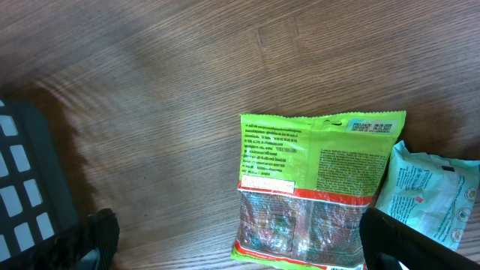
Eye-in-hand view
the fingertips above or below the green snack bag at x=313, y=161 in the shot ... below
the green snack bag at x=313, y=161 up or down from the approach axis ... down
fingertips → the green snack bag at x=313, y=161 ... 14.2 cm
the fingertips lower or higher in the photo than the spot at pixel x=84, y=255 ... higher
